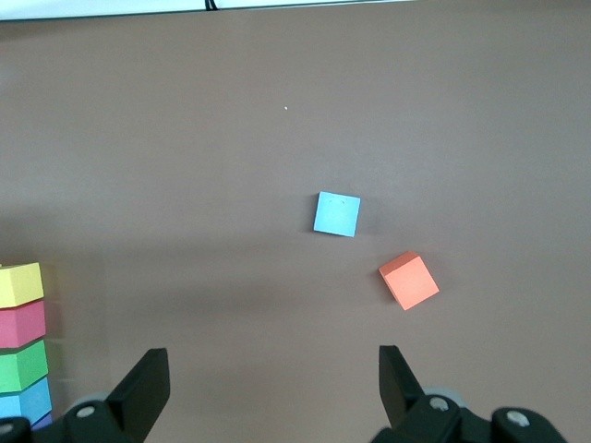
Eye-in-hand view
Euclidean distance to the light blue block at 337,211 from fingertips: 15.1 in.
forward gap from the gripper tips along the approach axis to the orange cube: 14.3 in.
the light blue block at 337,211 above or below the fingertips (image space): Above.
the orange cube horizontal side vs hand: Right.
